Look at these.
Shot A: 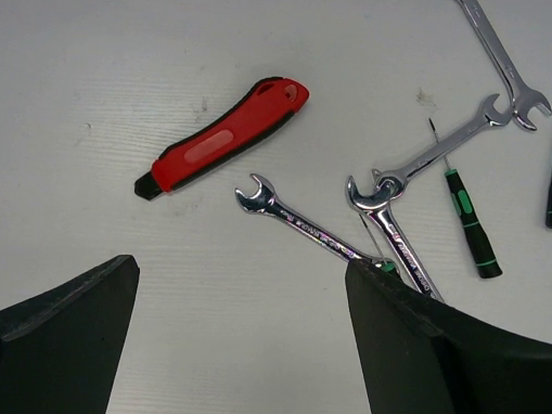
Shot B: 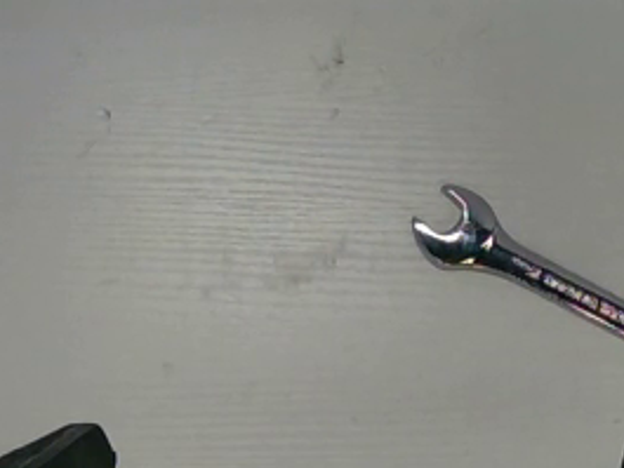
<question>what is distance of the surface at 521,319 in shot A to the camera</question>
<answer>I'd say 37.7 centimeters.</answer>
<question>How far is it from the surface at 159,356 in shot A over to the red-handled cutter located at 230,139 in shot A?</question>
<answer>Best guess: 18.3 centimeters.</answer>
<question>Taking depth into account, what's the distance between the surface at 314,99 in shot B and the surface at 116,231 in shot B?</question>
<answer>Looks like 9.4 centimeters.</answer>
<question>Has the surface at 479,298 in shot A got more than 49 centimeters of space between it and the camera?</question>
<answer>no</answer>
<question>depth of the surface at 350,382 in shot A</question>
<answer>It's roughly 35.3 centimeters from the lens.</answer>
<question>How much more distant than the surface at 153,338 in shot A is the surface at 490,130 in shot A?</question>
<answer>5.2 centimeters more distance.</answer>
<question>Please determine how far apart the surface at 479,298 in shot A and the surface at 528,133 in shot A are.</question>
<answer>It's about 15.5 centimeters.</answer>
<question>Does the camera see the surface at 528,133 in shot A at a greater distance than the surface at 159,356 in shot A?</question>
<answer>yes</answer>
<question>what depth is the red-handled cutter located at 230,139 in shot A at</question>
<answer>Close to 33.5 centimeters.</answer>
